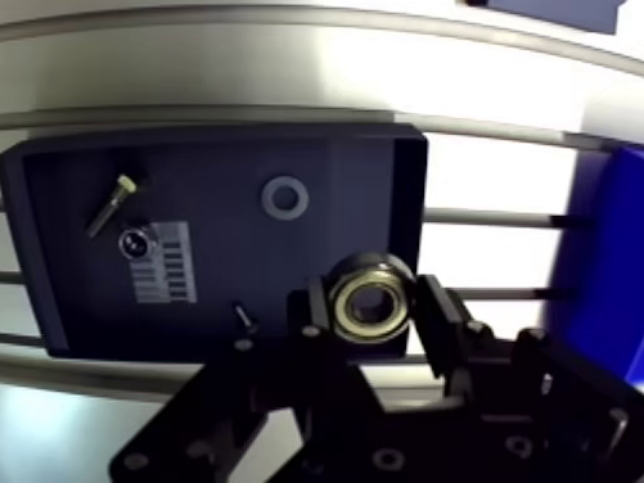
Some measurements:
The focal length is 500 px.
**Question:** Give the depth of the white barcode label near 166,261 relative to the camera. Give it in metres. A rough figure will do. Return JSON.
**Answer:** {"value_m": 0.26}

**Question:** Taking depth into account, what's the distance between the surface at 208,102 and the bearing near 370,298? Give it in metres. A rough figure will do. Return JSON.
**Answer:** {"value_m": 0.12}

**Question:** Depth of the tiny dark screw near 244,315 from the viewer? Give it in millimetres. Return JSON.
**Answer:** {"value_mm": 274}

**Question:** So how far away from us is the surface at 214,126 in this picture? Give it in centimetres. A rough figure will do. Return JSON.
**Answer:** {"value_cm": 23}

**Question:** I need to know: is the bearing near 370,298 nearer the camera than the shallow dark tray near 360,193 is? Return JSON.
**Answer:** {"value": true}

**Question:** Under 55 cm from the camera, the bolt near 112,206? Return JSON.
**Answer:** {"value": true}

